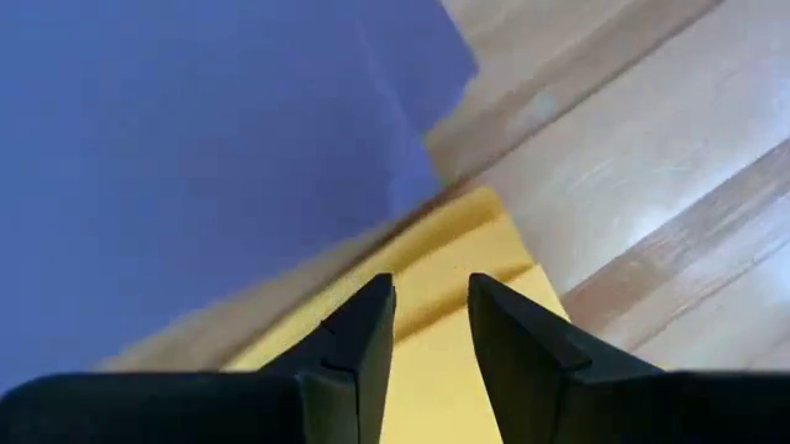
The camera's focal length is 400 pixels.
Current distance from fingertips to the blue sheet at pixel (215, 122)?
Around 0.072 m.
